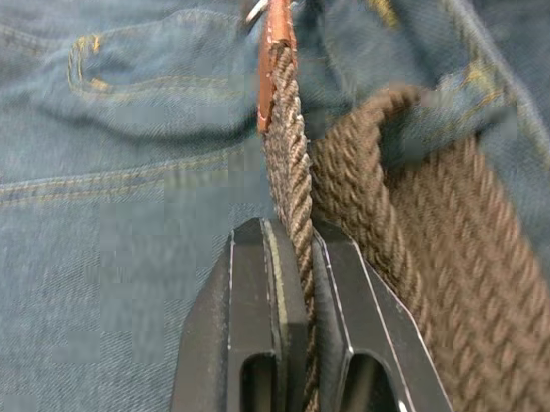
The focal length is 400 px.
Depth estimate for the spot at column 198, row 210, please. Answer: ~12.7 cm
In terms of distance to the camera, which is greater: the spot at column 338, row 52 or the spot at column 14, row 68? Answer: the spot at column 14, row 68
How much distance separates the camera from the spot at column 373, row 117? Answer: ~9.4 cm
I need the actual distance from the spot at column 198, row 210 to the spot at column 375, row 174, not the on-screen one. Answer: ~6.2 cm
How much distance separates the camera from the spot at column 384, row 273? Answer: ~8.3 cm
How far away from the viewer does the spot at column 4, row 325 sit? Answer: ~11.5 cm
How far away from the viewer does the spot at column 375, row 174 sit? Answer: ~8.6 cm
